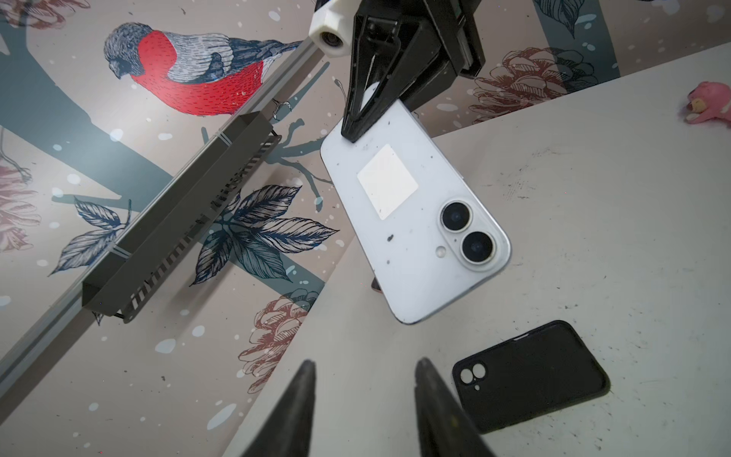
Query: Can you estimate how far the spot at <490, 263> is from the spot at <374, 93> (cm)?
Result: It comes to 12.0 cm.
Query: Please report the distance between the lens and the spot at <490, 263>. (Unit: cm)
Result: Close to 11.7 cm.
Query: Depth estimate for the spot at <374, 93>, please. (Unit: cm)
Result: About 16.8 cm from the camera.
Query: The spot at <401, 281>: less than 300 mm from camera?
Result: yep
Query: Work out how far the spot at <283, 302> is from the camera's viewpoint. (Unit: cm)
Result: The spot at <283, 302> sits about 67.8 cm away.
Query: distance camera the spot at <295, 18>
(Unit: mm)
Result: Its depth is about 680 mm.
